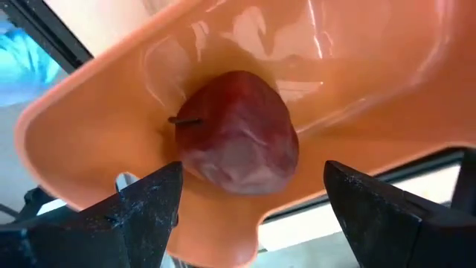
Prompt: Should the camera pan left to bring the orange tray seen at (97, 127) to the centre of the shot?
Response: Yes

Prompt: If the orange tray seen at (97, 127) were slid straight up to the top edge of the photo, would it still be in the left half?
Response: Yes

